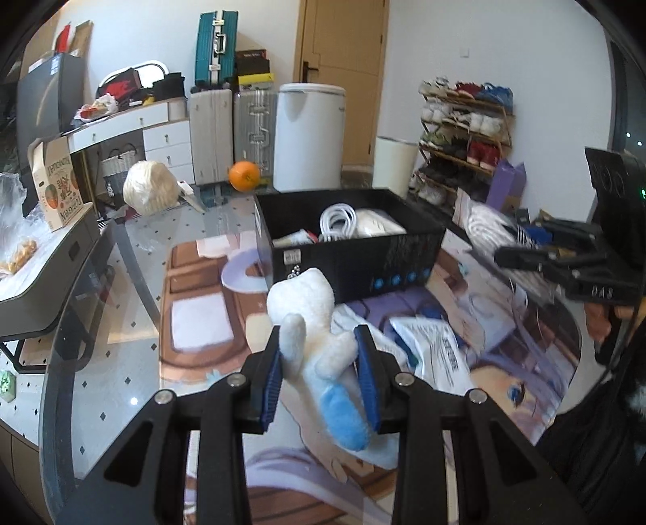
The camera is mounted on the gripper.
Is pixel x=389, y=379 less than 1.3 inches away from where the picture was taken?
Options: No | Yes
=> No
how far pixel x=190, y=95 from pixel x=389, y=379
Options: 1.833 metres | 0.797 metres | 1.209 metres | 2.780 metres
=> 1.833 metres
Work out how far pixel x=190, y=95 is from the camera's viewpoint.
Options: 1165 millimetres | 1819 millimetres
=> 1165 millimetres
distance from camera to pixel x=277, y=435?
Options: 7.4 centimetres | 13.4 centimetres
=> 13.4 centimetres
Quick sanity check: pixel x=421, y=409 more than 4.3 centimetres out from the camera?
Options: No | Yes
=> Yes
